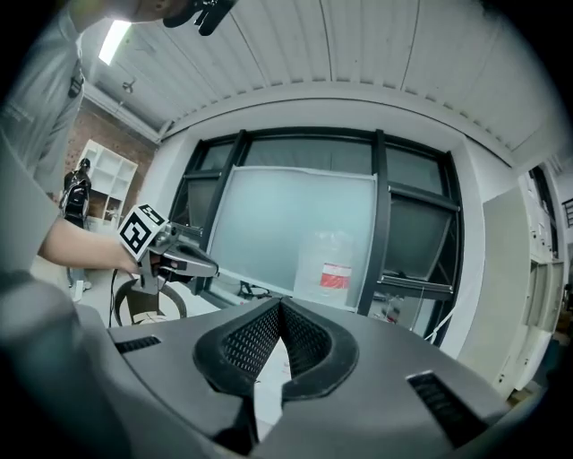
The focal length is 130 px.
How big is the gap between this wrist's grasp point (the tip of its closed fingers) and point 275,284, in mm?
1193

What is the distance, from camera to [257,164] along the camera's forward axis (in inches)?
61.83

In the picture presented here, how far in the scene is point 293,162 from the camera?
1450 mm

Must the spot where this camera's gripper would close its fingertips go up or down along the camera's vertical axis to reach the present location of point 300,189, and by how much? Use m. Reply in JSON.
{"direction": "up", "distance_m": 0.439}

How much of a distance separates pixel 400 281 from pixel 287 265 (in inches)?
37.97

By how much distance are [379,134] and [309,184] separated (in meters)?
0.938

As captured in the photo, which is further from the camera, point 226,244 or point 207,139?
point 207,139

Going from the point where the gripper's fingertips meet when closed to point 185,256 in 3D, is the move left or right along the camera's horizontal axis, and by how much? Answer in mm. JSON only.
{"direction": "left", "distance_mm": 175}

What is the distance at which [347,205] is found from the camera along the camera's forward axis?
45.14 inches

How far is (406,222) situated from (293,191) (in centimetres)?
115.0

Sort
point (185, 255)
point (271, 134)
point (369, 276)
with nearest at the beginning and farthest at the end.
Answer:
point (185, 255), point (369, 276), point (271, 134)

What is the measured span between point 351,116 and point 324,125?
1.026 feet

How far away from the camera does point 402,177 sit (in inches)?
43.98

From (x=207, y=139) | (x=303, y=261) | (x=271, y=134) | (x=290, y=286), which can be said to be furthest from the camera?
(x=207, y=139)

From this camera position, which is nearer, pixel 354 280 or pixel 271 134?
pixel 354 280

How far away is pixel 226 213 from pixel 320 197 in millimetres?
1041

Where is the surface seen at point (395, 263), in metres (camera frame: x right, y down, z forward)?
(1.018, 0.315, 1.048)

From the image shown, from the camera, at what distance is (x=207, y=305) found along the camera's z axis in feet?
3.960

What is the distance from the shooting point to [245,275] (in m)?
1.290

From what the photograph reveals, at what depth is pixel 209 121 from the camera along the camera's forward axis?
4.775ft

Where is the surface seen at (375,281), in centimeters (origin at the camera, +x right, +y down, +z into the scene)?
(69.0, 39.9, 90.2)

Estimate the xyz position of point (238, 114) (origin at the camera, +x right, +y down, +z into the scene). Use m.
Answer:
(-0.583, -1.409, 1.313)

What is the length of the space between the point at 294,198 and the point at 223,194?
33.70 inches

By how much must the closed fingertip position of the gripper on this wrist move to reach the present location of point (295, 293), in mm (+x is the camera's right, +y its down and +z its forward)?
(55, 266, 529)

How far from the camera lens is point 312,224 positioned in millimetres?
1200

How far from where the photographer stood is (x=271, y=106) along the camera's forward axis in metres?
1.166

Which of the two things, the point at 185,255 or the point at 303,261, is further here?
the point at 303,261
